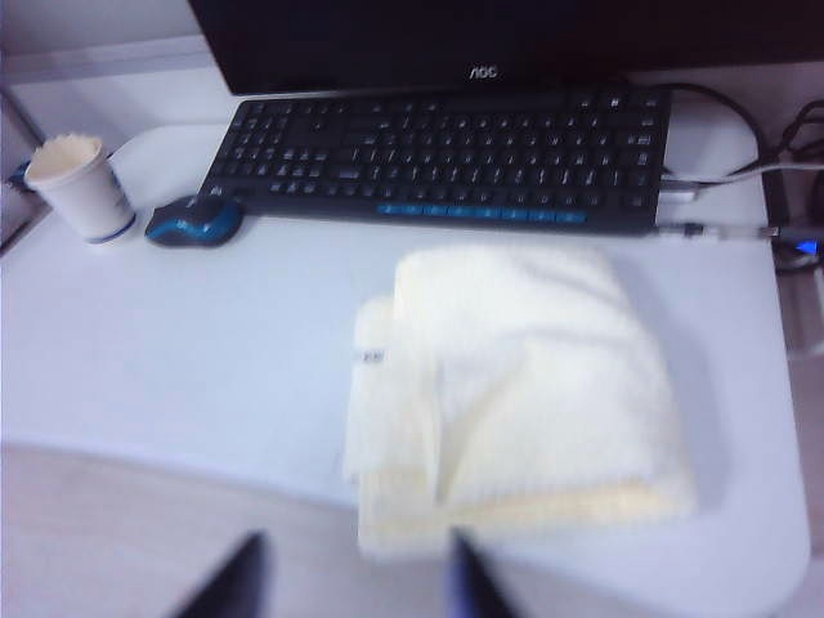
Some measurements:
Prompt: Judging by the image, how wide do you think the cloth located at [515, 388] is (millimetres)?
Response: 194 millimetres

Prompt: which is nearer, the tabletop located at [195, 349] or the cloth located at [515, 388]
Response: The cloth

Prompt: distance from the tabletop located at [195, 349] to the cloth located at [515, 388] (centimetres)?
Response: 27.8 centimetres

